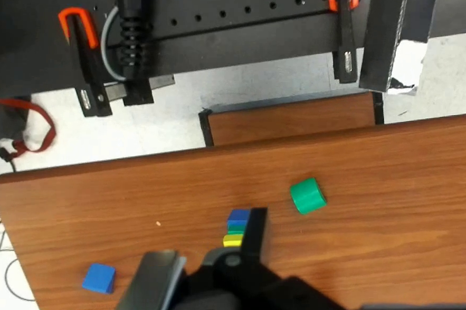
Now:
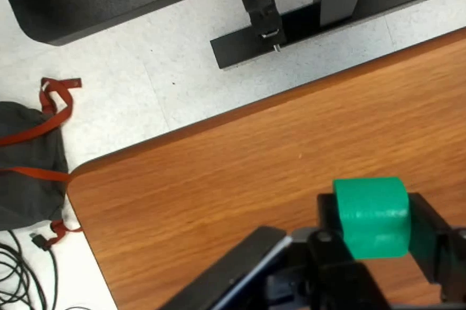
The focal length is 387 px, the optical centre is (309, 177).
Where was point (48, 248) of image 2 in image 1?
[9, 160]
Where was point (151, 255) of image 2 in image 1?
[37, 233]
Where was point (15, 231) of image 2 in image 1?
out of view
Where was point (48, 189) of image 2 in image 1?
[12, 114]
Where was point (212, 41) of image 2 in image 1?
hidden
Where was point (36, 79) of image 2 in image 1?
hidden
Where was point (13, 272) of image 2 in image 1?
out of view
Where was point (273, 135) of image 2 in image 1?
[109, 184]
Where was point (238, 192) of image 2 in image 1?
[88, 210]
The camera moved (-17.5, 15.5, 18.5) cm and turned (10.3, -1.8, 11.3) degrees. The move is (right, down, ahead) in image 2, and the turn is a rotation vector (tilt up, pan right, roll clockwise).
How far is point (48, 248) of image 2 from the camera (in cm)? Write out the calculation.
Match in image 1: (9, 160)
Lens distortion: small
With the camera's turn undone = (9, 160) rotated by (-10.3, 1.8, -11.3) degrees = (31, 287)
Parallax in y = 287 − 248 = 39 px
Pixels from centre = 287 − 177 = 110 px
Depth = (focal length × move down − pixels from centre × move ahead) ÷ parallax = (387 × 15.5 − 110 × 18.5) ÷ 39 = (5998.5 − 2035) ÷ 39 = 3963.5 ÷ 39 = 101.6 cm
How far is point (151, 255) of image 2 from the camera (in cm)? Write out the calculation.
Match in image 1: (37, 233)
Lens distortion: small
With the camera's turn undone = (37, 233) rotated by (-10.3, 1.8, -11.3) degrees = (64, 358)
Parallax in y = 358 − 255 = 103 px
Pixels from centre = 358 − 177 = 181 px
Depth = (focal length × move down − pixels from centre × move ahead) ÷ parallax = (387 × 15.5 − 181 × 18.5) ÷ 103 = (5998.5 − 3348.5) ÷ 103 = 2650 ÷ 103 = 25.7 cm
